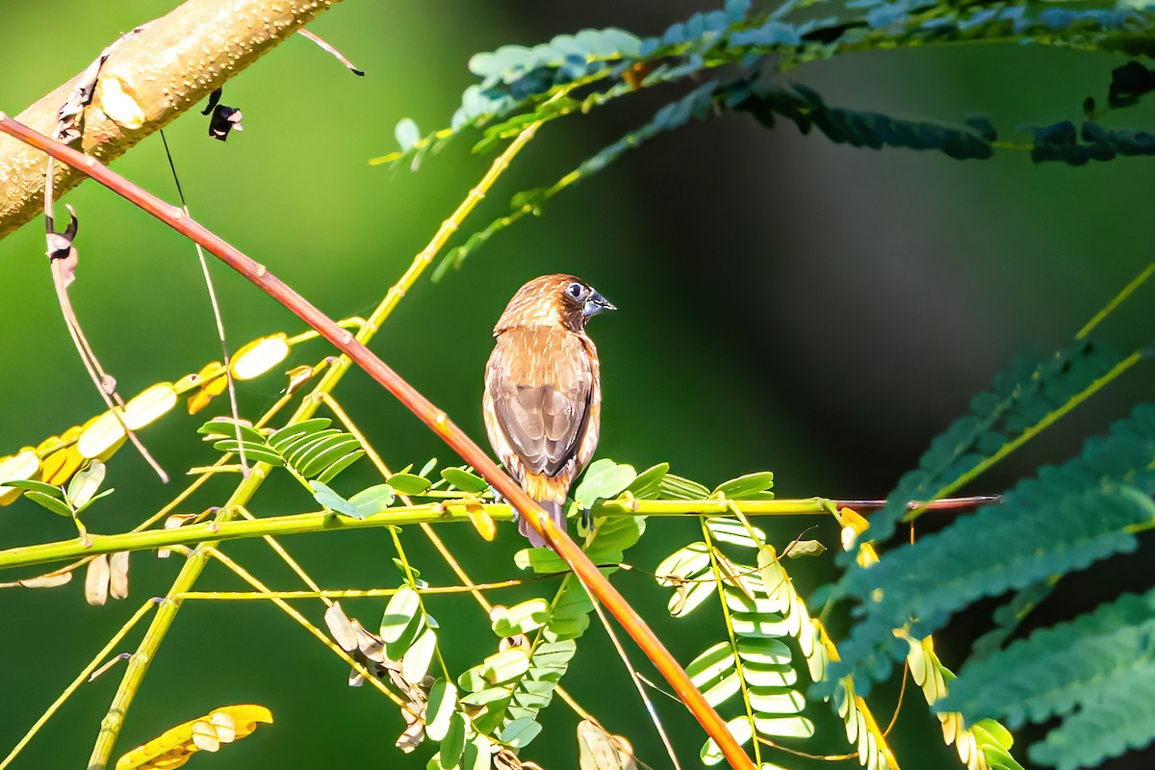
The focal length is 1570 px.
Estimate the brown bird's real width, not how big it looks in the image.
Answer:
0.043 m
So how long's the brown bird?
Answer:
0.103 m
